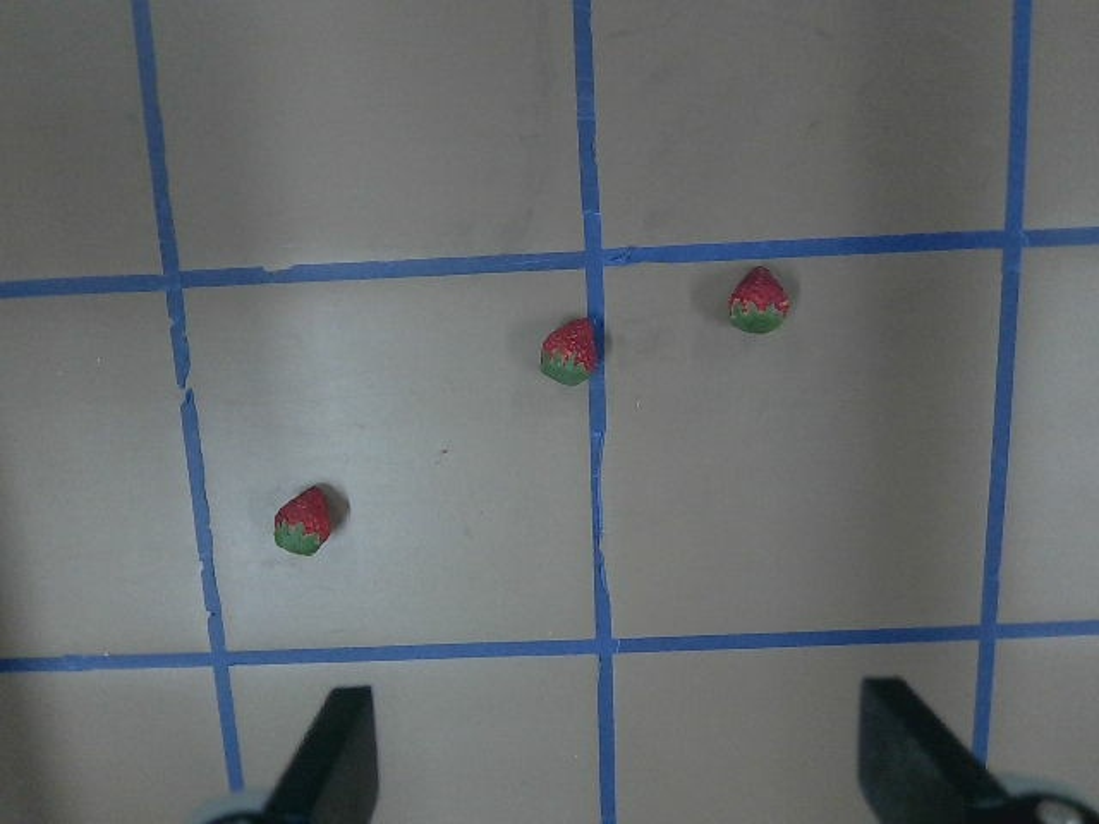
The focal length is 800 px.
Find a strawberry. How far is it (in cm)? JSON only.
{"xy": [758, 301], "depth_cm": 42.8}
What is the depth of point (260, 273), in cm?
45.9
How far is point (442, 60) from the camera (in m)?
0.436
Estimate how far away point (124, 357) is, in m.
0.469
